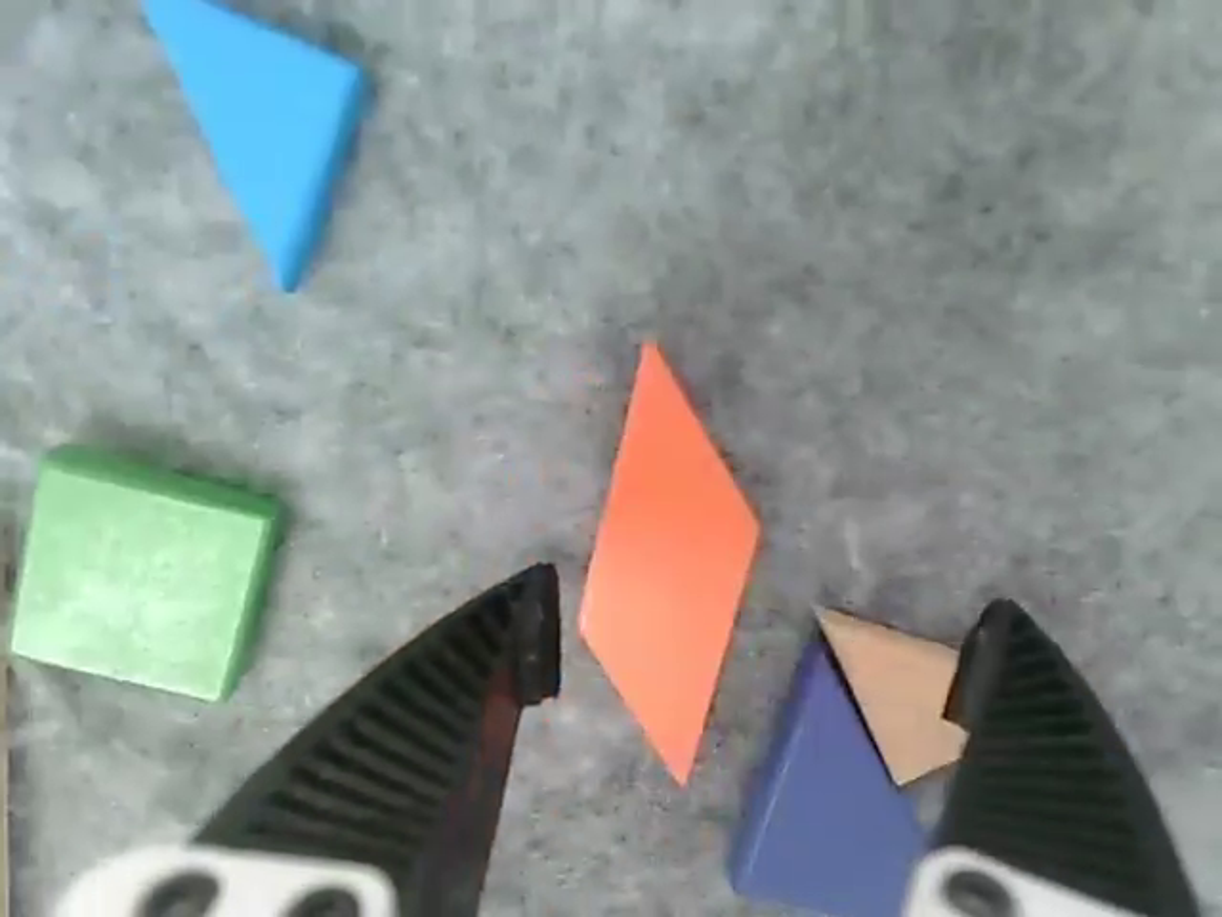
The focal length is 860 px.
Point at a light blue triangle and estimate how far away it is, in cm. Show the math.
Pixel: (258, 117)
Edge pixels: (211, 148), (365, 76)
Apparent size = sqrt((365 - 211)^2 + (148 - 76)^2) = 170 px
Actual size: about 2.6 cm
Distance = focal length * actual size / apparent size = 860 * 2.6 / 170 = 13.2 cm
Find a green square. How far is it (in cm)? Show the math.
Pixel: (144, 570)
Edge pixels: (118, 681), (167, 470)
Apparent size = sqrt((167 - 118)^2 + (681 - 470)^2) = 217 px
Actual size: about 3.7 cm
Distance = focal length * actual size / apparent size = 860 * 3.7 / 217 = 14.7 cm
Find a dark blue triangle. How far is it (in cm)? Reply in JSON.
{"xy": [821, 810], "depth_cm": 15.5}
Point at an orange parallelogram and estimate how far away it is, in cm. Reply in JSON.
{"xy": [669, 554], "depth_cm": 14.3}
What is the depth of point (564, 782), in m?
0.16
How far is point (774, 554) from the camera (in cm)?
15.2
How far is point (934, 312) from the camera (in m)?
0.14
